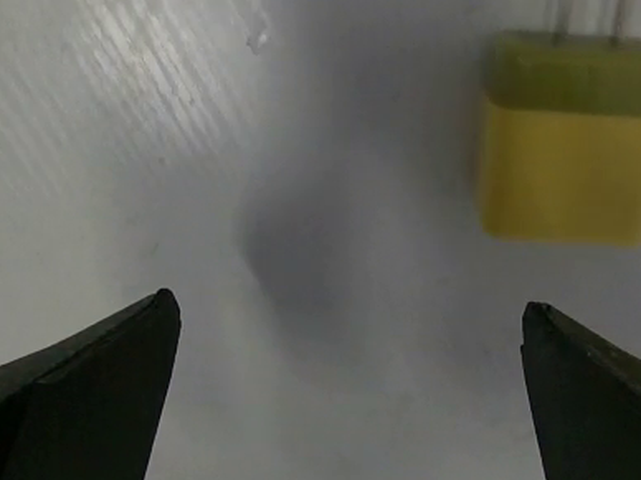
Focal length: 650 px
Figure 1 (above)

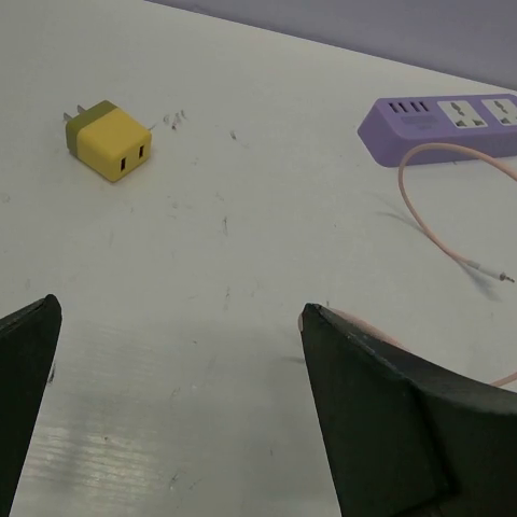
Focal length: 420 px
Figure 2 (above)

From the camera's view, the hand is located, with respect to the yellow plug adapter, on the right.
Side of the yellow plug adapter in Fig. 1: right.
